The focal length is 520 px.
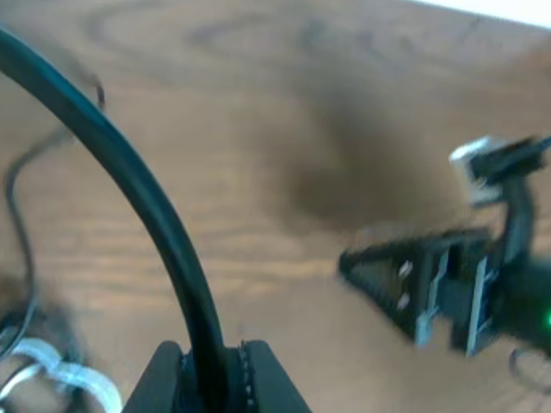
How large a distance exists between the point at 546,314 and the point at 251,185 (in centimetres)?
26.3

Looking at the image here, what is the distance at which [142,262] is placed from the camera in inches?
16.30

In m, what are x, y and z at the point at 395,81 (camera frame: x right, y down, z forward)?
(0.145, -0.154, 0.655)

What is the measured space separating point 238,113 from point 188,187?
3.89 inches

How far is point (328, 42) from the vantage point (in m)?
0.607

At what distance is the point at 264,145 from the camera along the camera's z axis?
515mm

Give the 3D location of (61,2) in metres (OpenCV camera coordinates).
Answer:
(-0.188, -0.180, 0.432)

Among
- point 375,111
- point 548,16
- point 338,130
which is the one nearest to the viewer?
point 338,130

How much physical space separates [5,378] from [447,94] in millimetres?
607

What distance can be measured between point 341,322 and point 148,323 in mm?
193

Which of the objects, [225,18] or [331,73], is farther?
[331,73]

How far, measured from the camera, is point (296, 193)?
1.709ft

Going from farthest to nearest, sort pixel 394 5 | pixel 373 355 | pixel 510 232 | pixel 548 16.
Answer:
1. pixel 548 16
2. pixel 394 5
3. pixel 373 355
4. pixel 510 232

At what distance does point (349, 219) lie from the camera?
552 mm

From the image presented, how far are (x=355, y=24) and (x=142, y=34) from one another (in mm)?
286

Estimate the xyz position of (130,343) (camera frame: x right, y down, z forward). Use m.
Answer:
(-0.111, 0.104, 0.392)

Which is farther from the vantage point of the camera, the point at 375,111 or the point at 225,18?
the point at 375,111

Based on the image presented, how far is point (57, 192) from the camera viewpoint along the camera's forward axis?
0.389 meters

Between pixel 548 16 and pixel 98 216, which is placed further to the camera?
pixel 548 16

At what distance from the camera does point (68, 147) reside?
40.3 centimetres

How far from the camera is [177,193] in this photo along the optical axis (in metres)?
0.448

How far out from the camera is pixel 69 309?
1.224ft
